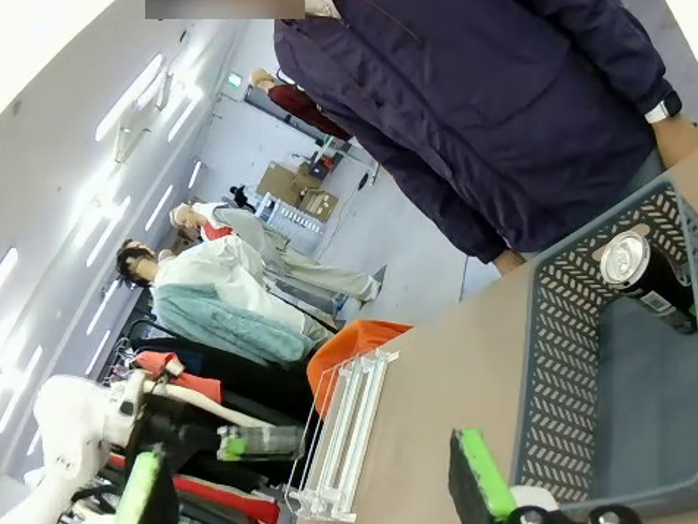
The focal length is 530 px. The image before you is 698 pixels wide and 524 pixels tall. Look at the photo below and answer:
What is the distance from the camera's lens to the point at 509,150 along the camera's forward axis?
69.2cm

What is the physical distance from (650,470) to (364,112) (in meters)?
0.622

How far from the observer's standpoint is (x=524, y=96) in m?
0.638

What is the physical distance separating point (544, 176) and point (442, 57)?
22.2 centimetres

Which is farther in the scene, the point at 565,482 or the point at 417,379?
the point at 417,379

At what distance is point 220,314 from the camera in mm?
1932

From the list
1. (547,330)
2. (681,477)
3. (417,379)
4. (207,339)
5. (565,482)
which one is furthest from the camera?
(207,339)

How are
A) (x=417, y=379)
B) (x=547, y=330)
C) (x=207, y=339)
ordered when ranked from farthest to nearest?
(x=207, y=339)
(x=417, y=379)
(x=547, y=330)

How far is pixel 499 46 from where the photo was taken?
0.616 meters

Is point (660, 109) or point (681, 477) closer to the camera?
point (681, 477)

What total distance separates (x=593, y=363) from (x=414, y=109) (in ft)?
1.352

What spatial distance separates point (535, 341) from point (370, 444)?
0.555m

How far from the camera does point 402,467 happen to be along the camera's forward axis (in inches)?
34.29

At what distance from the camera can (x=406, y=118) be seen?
740 millimetres

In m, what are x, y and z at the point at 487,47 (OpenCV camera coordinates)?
(0.177, -0.270, 0.620)

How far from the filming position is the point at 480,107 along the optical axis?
0.665 meters

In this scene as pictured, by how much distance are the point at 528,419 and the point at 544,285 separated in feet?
0.545

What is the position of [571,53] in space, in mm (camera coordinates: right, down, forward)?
(292, -270, 616)

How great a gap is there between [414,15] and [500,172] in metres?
0.254

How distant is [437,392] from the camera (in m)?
0.883

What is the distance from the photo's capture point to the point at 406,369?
1.025 meters

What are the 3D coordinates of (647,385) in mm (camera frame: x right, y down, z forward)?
(323, 131, 501)

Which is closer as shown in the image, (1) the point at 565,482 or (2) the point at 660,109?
(1) the point at 565,482
